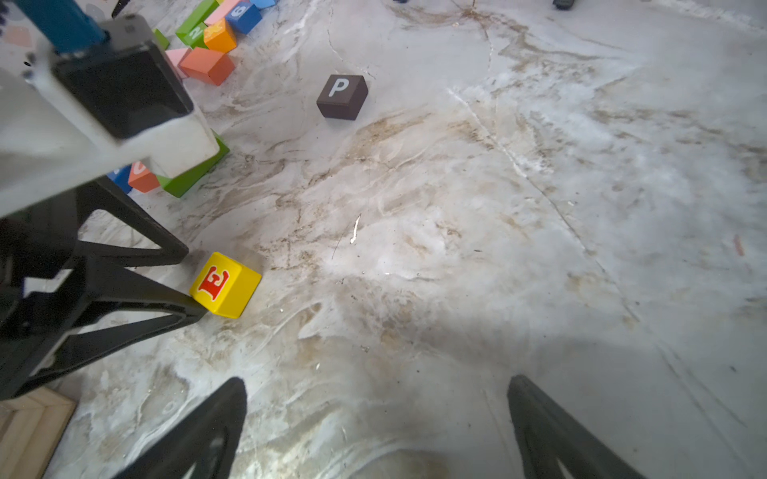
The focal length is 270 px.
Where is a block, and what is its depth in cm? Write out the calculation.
Position in the image: (344, 92)
Edges: (320, 94), (365, 98)
Size in the image = √((365 − 320)² + (98 − 94)²) = 45 px
Actual size ≈ 3.5 cm
Distance from the camera = focal length × actual size / size in the image = 270 × 3.5 / 45 = 21.0 cm
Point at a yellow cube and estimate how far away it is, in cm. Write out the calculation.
Position in the image: (225, 285)
Edges: (200, 272), (248, 300)
Size in the image = √((248 − 200)² + (300 − 272)²) = 56 px
Actual size ≈ 3.3 cm
Distance from the camera = focal length × actual size / size in the image = 270 × 3.3 / 56 = 15.9 cm
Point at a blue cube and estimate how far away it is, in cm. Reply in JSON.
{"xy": [243, 17], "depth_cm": 30.8}
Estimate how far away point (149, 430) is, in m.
0.159
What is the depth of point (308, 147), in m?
0.213
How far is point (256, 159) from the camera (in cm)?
22.6
